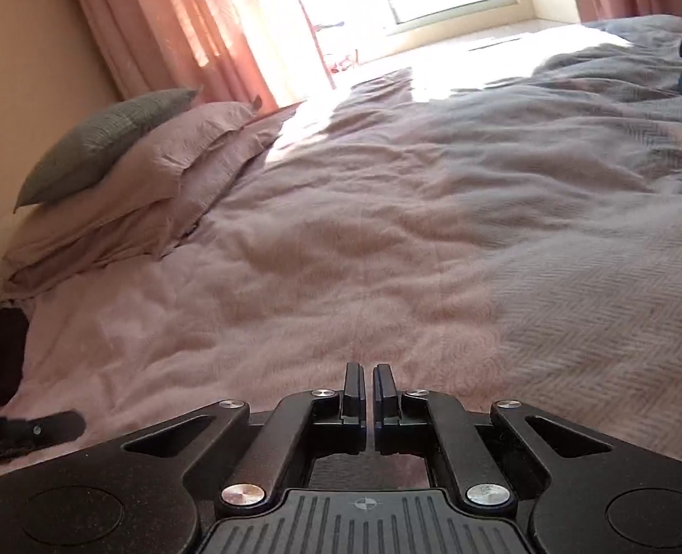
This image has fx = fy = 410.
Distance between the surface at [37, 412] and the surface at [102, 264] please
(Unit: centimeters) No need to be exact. ~41 centimeters
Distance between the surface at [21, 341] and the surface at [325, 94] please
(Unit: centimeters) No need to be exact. ~102 centimeters
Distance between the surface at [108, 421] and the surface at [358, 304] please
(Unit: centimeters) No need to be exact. ~25 centimeters
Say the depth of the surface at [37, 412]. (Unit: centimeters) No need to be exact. ~39 centimeters
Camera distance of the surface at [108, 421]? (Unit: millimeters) ~326 millimeters
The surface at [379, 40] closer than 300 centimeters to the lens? yes
